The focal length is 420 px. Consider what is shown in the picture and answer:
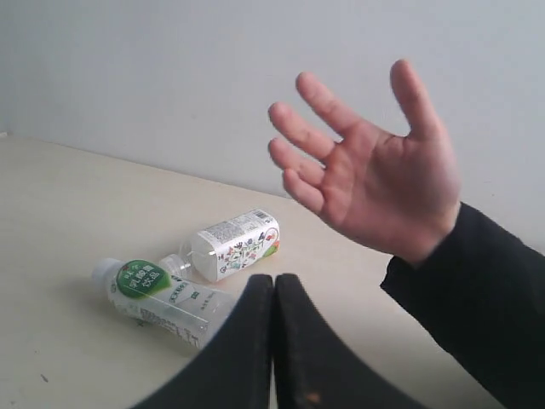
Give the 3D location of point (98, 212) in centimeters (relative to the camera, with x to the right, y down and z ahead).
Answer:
(-28.8, 4.0, 70.3)

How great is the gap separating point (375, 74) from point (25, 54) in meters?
0.687

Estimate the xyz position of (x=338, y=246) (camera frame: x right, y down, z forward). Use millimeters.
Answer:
(105, 91, 656)

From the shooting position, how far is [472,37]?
1.871 feet

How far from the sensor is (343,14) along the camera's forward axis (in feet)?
2.003

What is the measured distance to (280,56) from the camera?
0.673 m

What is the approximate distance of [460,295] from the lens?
27.7 centimetres

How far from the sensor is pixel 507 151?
2.048 ft

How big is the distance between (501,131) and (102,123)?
28.63 inches

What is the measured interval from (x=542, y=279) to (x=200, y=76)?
611 millimetres

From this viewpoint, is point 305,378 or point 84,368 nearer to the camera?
point 305,378

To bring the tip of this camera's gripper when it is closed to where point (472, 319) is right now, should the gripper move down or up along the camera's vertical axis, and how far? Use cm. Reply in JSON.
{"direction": "down", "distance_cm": 5.4}

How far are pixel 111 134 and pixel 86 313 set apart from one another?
471mm

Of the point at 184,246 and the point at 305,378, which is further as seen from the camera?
the point at 184,246

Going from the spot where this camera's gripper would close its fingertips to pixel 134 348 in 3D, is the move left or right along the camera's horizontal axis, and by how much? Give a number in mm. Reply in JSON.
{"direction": "left", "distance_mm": 146}

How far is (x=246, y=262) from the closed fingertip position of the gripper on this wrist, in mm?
465

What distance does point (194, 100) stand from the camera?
76.6cm

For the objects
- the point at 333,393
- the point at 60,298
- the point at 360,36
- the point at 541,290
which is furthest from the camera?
the point at 360,36

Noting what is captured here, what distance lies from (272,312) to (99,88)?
0.833 m

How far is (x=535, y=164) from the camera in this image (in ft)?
2.032

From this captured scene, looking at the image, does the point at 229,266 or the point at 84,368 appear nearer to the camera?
the point at 84,368

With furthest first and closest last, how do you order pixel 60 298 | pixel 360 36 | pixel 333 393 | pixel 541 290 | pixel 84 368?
pixel 360 36
pixel 60 298
pixel 84 368
pixel 541 290
pixel 333 393

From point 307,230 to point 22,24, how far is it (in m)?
0.672

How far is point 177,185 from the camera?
811 millimetres

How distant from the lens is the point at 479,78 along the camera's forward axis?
1.939ft

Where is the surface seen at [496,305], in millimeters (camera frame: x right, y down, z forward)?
(142, 74, 267)

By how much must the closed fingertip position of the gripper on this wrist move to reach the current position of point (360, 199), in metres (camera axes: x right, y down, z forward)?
(0.063, -0.024, 0.173)
